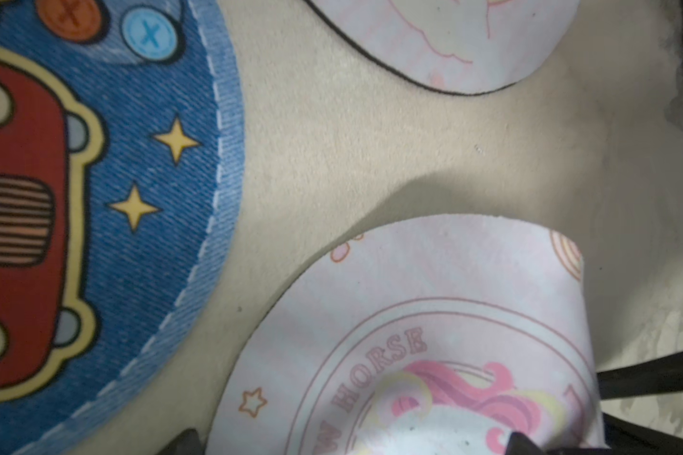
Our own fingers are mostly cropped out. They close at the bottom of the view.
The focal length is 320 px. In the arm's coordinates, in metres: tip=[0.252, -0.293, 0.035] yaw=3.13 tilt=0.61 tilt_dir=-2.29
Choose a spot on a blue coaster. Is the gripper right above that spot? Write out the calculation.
Blue coaster: at (66, 188)
Where the gripper would land: (339, 421)
Offset right in the picture ≈ -0.072 m
Offset up in the picture ≈ 0.070 m
Picture right, in the arm's axes = (cos(yaw), sin(yaw)) = (cos(3.13), sin(3.13)) = (-1.000, 0.012)
Picture up, in the arm's axes = (-sin(yaw), cos(yaw)) = (-0.012, -1.000)
Move = offset right × picture right + offset up × picture up = -0.072 × (-1.000, 0.012) + 0.070 × (-0.012, -1.000) = (0.071, -0.071) m
Goal = tip + move = (0.252, -0.293) + (0.071, -0.071) = (0.323, -0.364) m
Length of the move = √(0.071² + (-0.071)²) = 0.100 m
Lined up (within 0.02 m)? 0.100 ≥ 0.02, so no
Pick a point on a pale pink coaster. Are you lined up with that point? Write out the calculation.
Pale pink coaster: at (436, 30)
Where the gripper would land: (339, 421)
Offset right in the picture ≈ 0.038 m
Offset up in the picture ≈ 0.134 m
Picture right, in the arm's axes = (cos(yaw), sin(yaw)) = (cos(3.13), sin(3.13)) = (-1.000, 0.012)
Picture up, in the arm's axes = (-sin(yaw), cos(yaw)) = (-0.012, -1.000)
Move = offset right × picture right + offset up × picture up = 0.038 × (-1.000, 0.012) + 0.134 × (-0.012, -1.000) = (-0.040, -0.134) m
Goal = tip + move = (0.252, -0.293) + (-0.040, -0.134) = (0.212, -0.427) m
Length of the move = √((-0.040)² + (-0.134)²) = 0.140 m
Lined up (within 0.02 m)? 0.140 ≥ 0.02, so no
